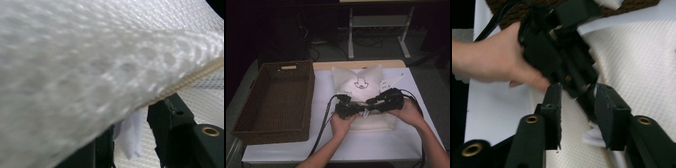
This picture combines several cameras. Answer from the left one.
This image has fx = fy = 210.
Is distance camera to the fabric @ 54,56 smaller than 4cm? Return a boolean.
Answer: False
From the camera, how far is the surface at 30,13 (cm)? Round it.
Answer: 8
Depth estimate for the surface at 67,135, please. I need it in cm. Round it.
Answer: 7
What's farther from the viewpoint: the surface at 12,139 or the surface at 109,49?
Answer: surface at 109,49
How far into the scene is the surface at 43,49, counting from the camera (cm)? Round it.
Answer: 8
For this image, determine the depth of the surface at 6,113. I need it in cm. Round it.
Answer: 7
